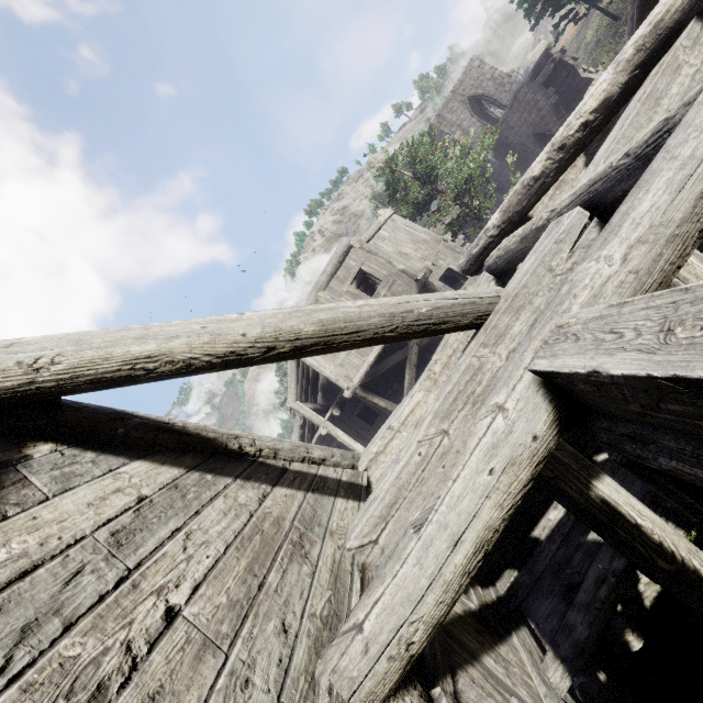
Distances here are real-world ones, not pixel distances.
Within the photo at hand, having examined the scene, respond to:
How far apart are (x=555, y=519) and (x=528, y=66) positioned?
268 ft

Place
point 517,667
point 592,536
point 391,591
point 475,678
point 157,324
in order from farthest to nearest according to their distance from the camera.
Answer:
point 592,536 > point 517,667 > point 475,678 > point 157,324 > point 391,591

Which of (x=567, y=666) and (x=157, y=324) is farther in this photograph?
(x=567, y=666)

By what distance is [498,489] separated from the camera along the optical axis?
75.9 inches

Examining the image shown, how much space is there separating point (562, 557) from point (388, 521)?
3.53 metres

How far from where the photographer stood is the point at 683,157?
193 cm

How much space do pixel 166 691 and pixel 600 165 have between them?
5181 millimetres

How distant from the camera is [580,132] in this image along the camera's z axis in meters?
4.60

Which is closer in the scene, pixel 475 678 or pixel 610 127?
pixel 475 678

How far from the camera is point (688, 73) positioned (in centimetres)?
355

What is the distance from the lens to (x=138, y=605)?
6.22 feet

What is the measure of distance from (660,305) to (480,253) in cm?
547

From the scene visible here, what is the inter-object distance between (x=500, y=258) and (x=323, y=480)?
4.23m

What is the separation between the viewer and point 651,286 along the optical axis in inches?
74.9

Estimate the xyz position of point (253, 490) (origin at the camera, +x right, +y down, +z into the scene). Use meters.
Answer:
(-0.99, 1.40, 3.54)

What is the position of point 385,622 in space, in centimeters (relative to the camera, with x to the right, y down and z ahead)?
(19, 150, 195)

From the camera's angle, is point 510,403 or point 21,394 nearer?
point 510,403

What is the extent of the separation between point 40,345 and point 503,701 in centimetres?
491

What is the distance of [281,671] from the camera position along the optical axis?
6.60 ft

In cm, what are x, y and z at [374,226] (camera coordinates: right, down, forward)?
(95, -525, 1481)

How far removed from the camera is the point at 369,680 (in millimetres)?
1938

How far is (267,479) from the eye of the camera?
3.90 metres

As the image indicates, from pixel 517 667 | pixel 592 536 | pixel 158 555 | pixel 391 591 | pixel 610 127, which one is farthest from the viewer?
pixel 610 127
